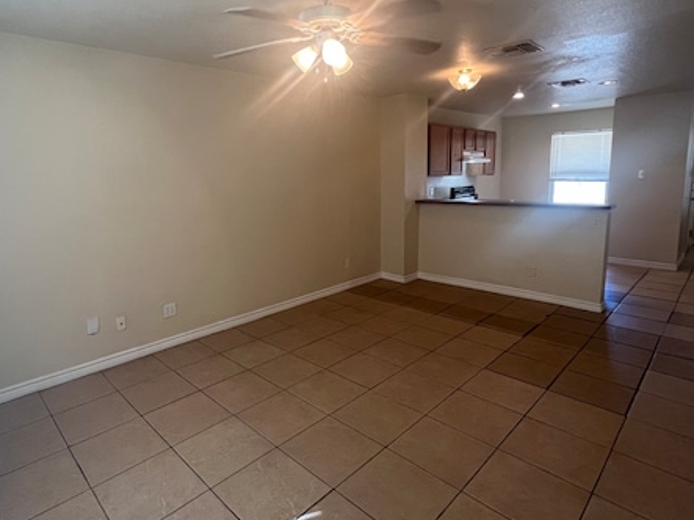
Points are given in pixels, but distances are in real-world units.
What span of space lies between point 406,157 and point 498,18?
2.51 metres

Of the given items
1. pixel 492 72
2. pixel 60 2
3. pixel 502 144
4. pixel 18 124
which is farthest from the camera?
pixel 502 144

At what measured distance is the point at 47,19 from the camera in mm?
2020

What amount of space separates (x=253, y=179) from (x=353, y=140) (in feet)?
5.15

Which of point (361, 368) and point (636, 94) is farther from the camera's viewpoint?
point (636, 94)

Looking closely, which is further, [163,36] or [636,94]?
[636,94]

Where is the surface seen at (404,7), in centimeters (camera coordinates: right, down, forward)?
(26, -120, 181)

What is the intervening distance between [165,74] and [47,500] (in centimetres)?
288

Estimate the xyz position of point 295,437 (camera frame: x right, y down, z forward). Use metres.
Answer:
(-0.32, 1.00, 2.35)

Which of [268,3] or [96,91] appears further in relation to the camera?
[96,91]

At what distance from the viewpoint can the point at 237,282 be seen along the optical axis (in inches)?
150

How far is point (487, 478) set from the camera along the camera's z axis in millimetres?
2151

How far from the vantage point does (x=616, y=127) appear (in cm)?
608

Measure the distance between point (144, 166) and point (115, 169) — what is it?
23 cm

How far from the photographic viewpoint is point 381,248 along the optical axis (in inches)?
218

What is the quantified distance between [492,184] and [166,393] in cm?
710

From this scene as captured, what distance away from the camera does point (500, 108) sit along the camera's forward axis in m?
6.69

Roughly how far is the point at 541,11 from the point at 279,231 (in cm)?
278

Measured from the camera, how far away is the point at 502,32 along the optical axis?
9.36ft

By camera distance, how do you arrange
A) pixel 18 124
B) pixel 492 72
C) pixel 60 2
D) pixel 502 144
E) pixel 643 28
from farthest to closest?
pixel 502 144 → pixel 492 72 → pixel 643 28 → pixel 18 124 → pixel 60 2

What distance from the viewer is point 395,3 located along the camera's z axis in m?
2.00

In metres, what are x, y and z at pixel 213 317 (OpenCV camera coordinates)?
(-1.29, 0.52, 3.68)

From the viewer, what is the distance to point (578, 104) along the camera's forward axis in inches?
258
